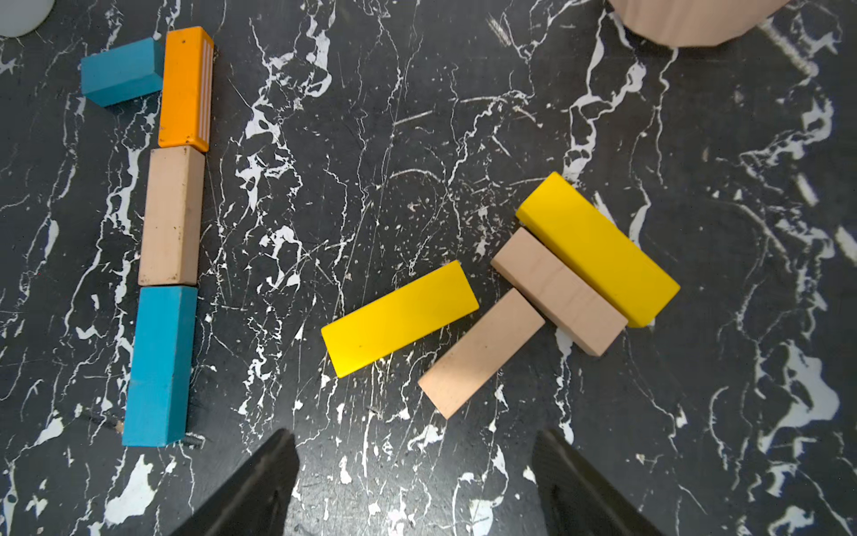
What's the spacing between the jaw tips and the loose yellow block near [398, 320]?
About 8.4 cm straight-line.
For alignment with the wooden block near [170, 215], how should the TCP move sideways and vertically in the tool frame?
Translate 16.4 cm left and 3.0 cm up.
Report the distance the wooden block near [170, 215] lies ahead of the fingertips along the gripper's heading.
It's 12.9 cm.
